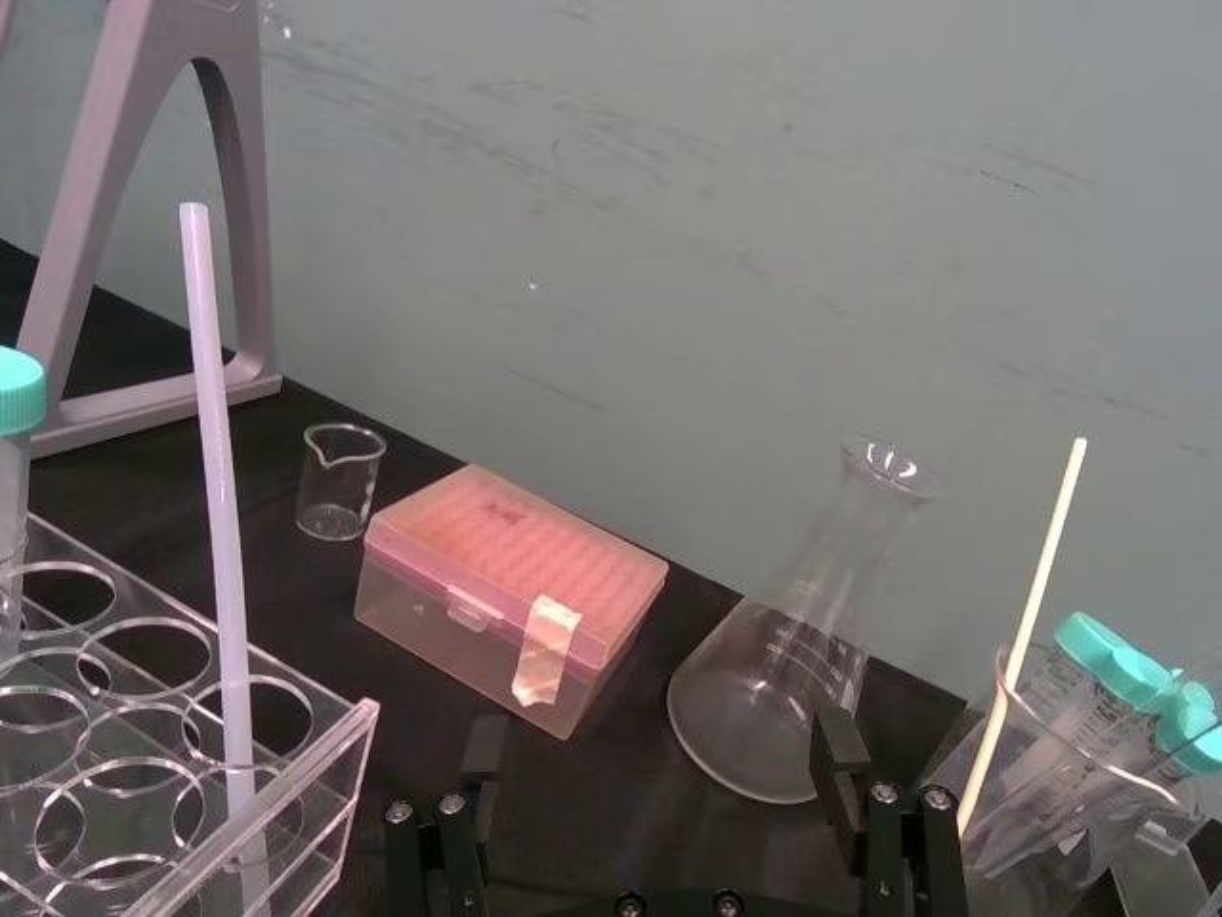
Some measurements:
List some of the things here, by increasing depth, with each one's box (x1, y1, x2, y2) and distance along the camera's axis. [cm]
- white plastic rod: [179, 203, 256, 818]; 19.4 cm
- white plastic rod: [957, 437, 1088, 837]; 29.4 cm
- pink pipette tip box: [357, 466, 668, 737]; 30.6 cm
- grey plastic stand: [17, 0, 281, 455]; 32.4 cm
- glass Erlenmeyer flask: [666, 437, 936, 804]; 33.7 cm
- small glass beaker: [296, 422, 388, 541]; 36.4 cm

